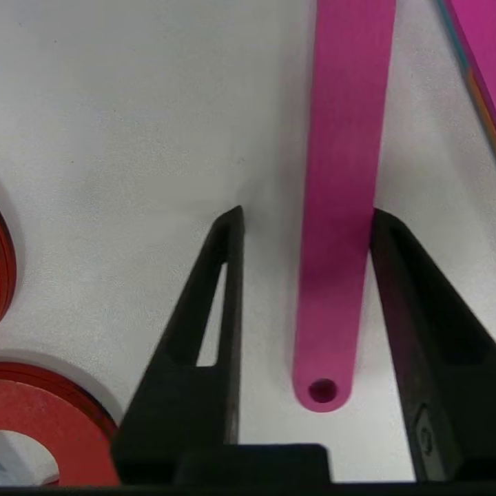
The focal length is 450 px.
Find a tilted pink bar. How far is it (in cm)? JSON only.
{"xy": [344, 207], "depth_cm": 11.4}
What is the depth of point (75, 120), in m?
0.116
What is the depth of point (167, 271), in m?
0.130
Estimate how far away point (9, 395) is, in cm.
13.6
